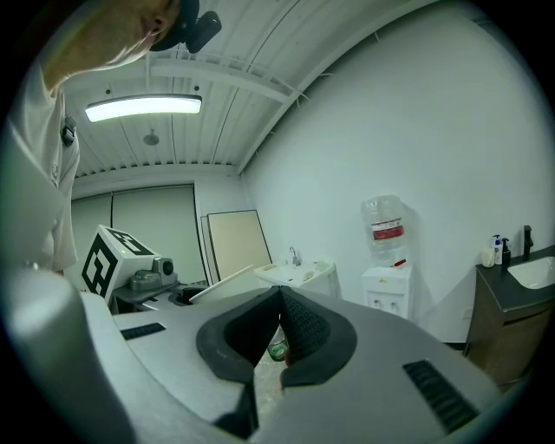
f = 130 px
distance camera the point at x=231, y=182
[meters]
Around 2.649 m.

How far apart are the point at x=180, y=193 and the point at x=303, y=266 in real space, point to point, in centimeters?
approx 261.8 cm

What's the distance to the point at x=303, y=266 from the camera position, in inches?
Looks like 58.4 in.

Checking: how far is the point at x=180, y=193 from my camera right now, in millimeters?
The depth is 2241 mm.

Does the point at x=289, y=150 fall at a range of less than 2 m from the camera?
yep

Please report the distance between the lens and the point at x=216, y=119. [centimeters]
The point at x=216, y=119 sits about 144.5 cm away.

